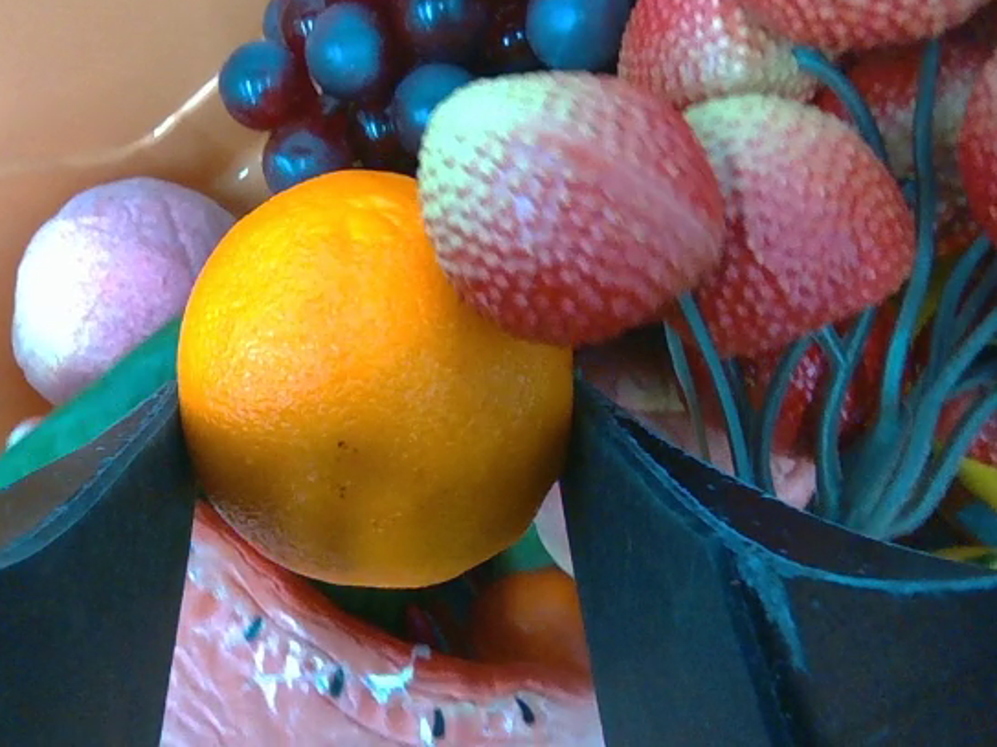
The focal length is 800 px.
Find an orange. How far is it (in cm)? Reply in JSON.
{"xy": [375, 415], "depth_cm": 11.1}
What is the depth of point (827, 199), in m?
0.11
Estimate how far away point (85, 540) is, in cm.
8.5
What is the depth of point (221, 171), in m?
0.25
